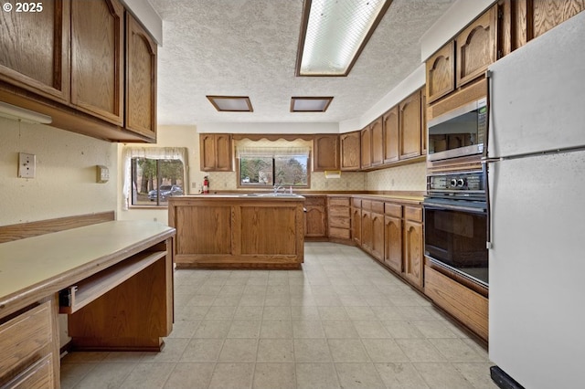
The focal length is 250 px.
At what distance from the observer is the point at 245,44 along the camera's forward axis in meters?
2.33

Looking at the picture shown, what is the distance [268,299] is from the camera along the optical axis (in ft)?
7.66

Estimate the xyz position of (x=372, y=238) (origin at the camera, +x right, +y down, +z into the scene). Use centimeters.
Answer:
(116, 65, 359)

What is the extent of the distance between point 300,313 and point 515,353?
1.36 m

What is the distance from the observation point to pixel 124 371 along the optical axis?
1423mm

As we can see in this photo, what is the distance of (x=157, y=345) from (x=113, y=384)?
0.92 feet

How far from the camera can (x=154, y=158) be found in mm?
5148

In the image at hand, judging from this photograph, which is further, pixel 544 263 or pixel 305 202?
pixel 305 202

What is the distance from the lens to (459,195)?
1.74 meters

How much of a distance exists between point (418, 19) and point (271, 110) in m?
2.65

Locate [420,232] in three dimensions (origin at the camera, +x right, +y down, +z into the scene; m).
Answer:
(1.23, 0.37, 2.38)

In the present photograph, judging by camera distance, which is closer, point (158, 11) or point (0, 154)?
point (0, 154)

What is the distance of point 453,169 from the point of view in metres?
1.82

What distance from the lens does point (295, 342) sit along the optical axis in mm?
1672

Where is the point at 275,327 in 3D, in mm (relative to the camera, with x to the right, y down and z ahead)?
(-127, 999, 1852)

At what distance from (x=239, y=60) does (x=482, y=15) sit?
6.84ft

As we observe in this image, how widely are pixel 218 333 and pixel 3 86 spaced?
173 cm

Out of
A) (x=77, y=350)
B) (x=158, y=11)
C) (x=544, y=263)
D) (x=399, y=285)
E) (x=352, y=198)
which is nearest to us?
(x=544, y=263)

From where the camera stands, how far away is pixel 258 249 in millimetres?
3156

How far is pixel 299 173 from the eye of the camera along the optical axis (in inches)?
211

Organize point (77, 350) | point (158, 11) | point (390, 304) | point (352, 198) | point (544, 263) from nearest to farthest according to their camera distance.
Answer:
point (544, 263) < point (77, 350) < point (158, 11) < point (390, 304) < point (352, 198)

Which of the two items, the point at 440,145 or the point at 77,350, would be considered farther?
the point at 440,145

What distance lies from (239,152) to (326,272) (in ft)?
10.5
